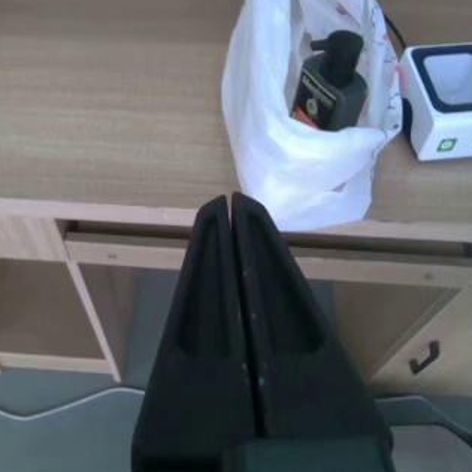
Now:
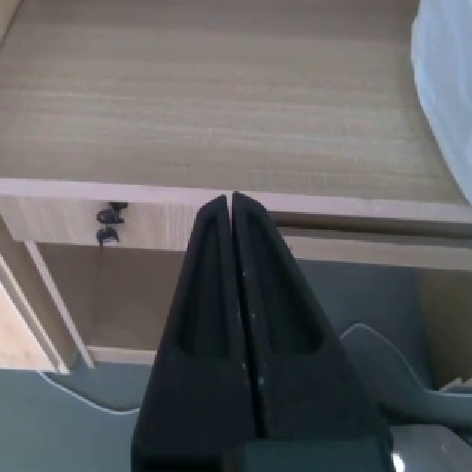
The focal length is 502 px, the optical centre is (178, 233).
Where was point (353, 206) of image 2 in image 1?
[139, 214]
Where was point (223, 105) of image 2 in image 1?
[35, 112]
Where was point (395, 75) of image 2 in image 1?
[220, 80]
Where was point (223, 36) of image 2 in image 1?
[57, 43]
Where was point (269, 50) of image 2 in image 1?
[100, 56]
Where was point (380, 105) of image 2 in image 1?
[195, 111]
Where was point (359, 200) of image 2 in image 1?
[143, 208]
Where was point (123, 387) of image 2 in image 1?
[27, 392]
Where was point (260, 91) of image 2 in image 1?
[77, 98]
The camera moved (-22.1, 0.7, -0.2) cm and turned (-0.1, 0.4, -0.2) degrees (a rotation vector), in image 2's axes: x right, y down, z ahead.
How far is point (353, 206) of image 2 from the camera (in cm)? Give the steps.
Match in image 1: (139, 214)
Lens distortion: small
With the camera's turn undone = (139, 214) rotated by (0.1, -0.4, 0.2) degrees = (136, 213)
Disparity in x = 136 - 353 = -217 px
Pixels from centre = 136 - 178 = -42 px
Depth = (focal length * move right - pixels from centre * move ahead) / disparity = (502 * (-22.1) - (-42) * (-0.2)) / (-217) = (-11094.2 - 8.4) / (-217) = -11102.6 / (-217) = 51.2 cm
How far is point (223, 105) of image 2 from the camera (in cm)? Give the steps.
Match in image 1: (35, 112)
Lens distortion: small
With the camera's turn undone = (35, 112) rotated by (0.1, -0.4, 0.2) degrees = (32, 110)
Disparity in x = 32 - 223 = -191 px
Pixels from centre = 32 - 178 = -146 px
Depth = (focal length * move right - pixels from centre * move ahead) / disparity = (502 * (-22.1) - (-146) * (-0.2)) / (-191) = (-11094.2 - 29.2) / (-191) = -11123.4 / (-191) = 58.2 cm
